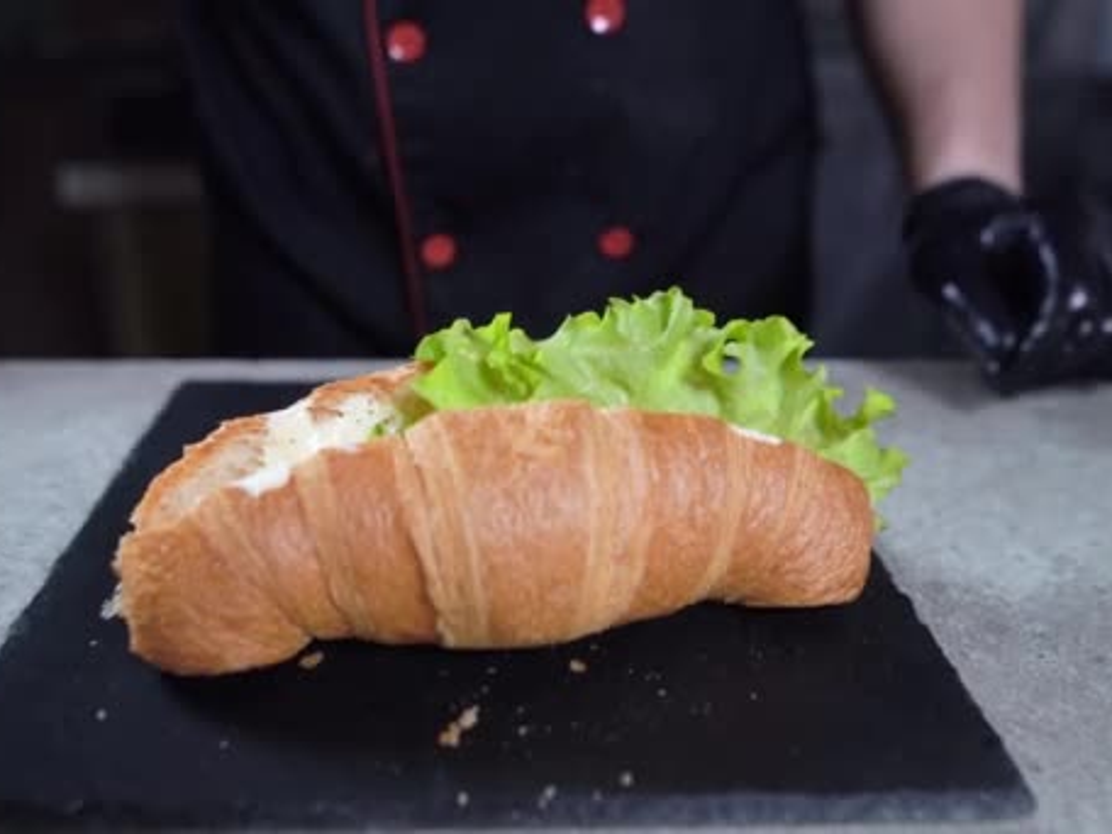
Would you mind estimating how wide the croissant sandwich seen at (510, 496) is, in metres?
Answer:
Approx. 0.078 m.
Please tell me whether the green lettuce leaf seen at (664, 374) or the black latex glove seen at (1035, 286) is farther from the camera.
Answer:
The black latex glove.
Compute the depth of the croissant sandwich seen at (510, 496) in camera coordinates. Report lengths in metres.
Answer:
Approx. 0.416 m.
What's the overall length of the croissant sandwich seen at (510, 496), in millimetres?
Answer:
Approx. 193 mm.
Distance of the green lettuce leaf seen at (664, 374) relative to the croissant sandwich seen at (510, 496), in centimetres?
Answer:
Approx. 5.6 cm.
